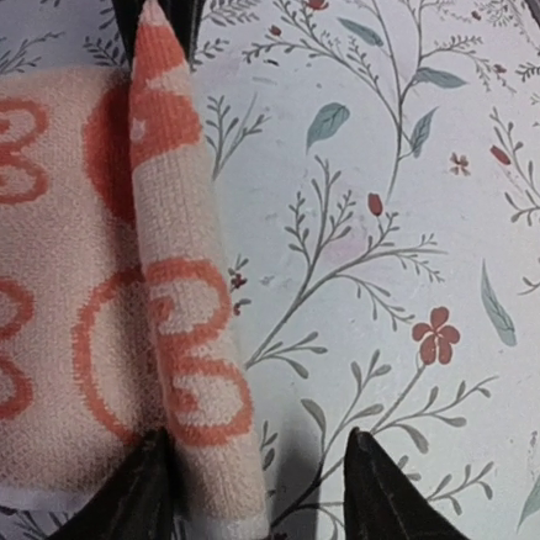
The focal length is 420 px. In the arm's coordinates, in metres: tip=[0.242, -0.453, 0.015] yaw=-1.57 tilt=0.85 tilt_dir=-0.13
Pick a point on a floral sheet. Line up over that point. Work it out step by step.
Floral sheet: at (429, 268)
Spot straight below the gripper: (259, 450)
Error right in the picture ≈ 0.059 m
Error up in the picture ≈ 0.053 m
Picture right, in the arm's axes = (cos(yaw), sin(yaw)) = (cos(-1.57), sin(-1.57)) = (0.001, -1.000)
Picture up, in the arm's axes = (-sin(yaw), cos(yaw)) = (1.000, 0.001)
Move = error right × picture right + error up × picture up = 0.059 × (0.001, -1.000) + 0.053 × (1.000, 0.001) = (0.053, -0.059) m
New position = tip + move = (0.242, -0.453) + (0.053, -0.059) = (0.295, -0.512) m
Distance to move = √(0.053² + (-0.059)²) = 0.079 m
Lined up before moving (within 0.02 m)? 0.079 ≥ 0.02, so no
